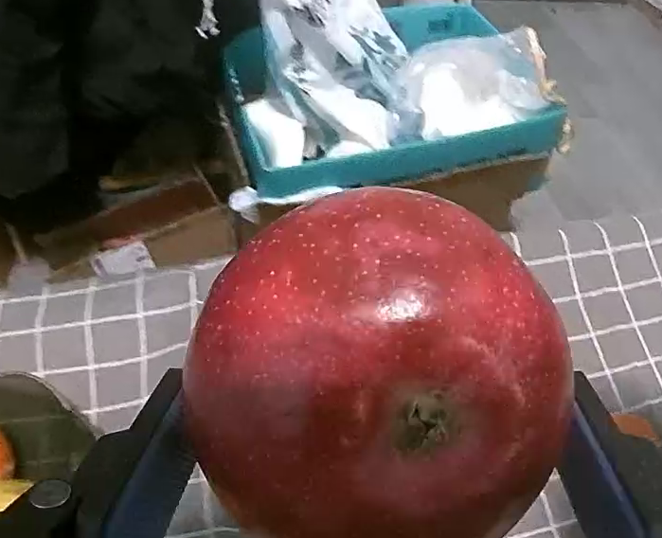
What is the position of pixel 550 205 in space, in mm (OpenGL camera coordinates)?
(407, 115, -1022)

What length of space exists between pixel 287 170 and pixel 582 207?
0.703 metres

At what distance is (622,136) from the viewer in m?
1.171

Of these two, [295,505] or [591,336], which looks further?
[591,336]

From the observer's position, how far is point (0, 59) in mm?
474

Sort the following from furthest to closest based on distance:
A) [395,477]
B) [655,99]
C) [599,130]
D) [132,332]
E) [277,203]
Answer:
[655,99]
[599,130]
[277,203]
[132,332]
[395,477]

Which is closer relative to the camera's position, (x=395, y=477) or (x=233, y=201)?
(x=395, y=477)

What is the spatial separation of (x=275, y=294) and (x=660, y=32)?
6.428 feet

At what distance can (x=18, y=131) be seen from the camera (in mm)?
532

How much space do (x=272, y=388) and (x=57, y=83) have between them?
23.59 inches

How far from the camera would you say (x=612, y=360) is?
389 mm

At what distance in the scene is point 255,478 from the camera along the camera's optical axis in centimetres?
8.0

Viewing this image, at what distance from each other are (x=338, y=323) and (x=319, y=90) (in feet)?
1.832

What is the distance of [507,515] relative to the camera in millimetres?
85

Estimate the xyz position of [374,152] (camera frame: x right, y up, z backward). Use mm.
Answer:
(42, 114, -558)

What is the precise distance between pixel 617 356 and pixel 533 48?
1.079ft

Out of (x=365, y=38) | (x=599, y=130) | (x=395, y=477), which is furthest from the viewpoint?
(x=599, y=130)

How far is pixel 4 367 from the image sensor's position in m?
0.375

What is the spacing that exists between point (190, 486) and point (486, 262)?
28.5 cm

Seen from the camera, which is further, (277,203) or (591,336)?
(277,203)

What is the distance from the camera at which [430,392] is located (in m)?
0.077

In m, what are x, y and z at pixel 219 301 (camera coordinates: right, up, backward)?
(-0.017, -0.005, -0.088)

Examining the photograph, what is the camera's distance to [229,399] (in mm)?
81
